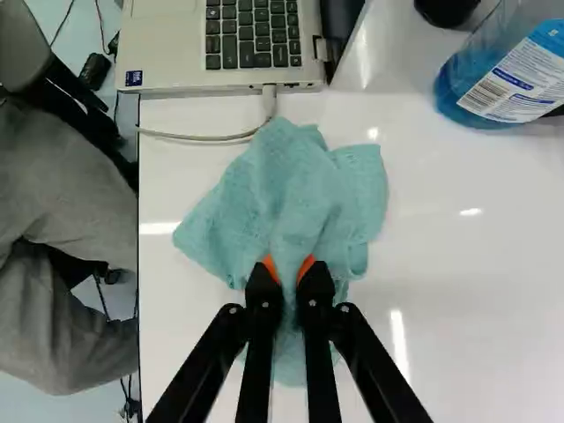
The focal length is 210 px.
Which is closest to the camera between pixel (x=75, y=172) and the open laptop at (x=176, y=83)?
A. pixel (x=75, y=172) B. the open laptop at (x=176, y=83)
B
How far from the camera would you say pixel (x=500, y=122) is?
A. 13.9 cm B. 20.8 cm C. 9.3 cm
B
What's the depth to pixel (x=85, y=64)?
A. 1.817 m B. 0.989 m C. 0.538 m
B
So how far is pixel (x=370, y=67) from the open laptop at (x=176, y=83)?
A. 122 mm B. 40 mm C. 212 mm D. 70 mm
C
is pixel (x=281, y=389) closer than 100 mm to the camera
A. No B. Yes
A
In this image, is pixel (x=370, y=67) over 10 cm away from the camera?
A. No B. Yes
B
